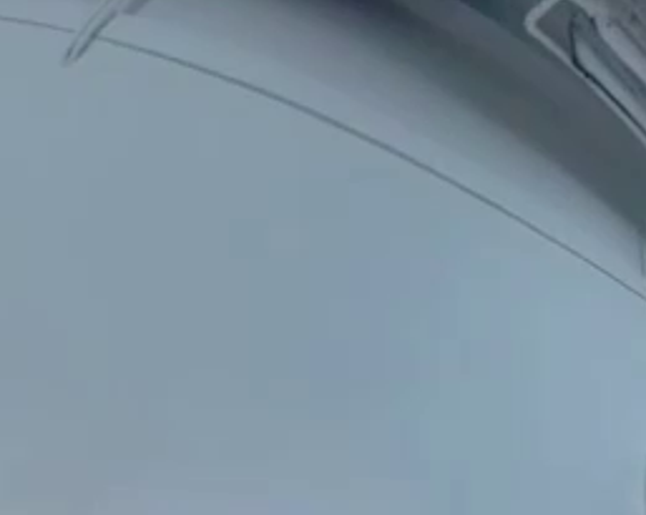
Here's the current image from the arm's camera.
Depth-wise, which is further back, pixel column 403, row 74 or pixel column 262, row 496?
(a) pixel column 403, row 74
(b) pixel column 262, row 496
a
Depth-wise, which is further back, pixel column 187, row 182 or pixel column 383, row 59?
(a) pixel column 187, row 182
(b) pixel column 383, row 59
b
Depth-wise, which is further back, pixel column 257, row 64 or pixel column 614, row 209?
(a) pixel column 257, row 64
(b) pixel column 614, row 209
b
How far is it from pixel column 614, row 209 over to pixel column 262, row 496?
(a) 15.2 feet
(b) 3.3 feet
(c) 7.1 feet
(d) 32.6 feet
c
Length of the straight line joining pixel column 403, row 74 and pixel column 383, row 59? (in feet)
0.3 feet
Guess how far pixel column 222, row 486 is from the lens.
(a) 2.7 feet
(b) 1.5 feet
a
